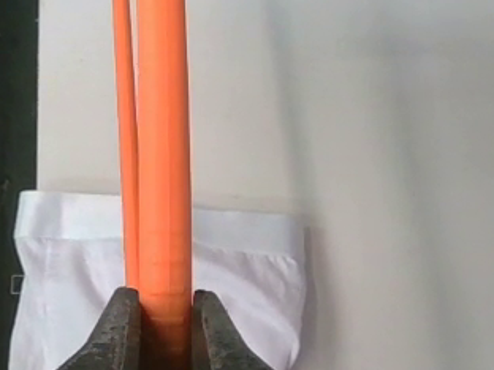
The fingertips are 276 mm off the table.
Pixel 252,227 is 23 mm above the table.
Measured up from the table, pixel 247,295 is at 32 mm.
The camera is 422 mm above the table.
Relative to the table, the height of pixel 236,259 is 30 mm.
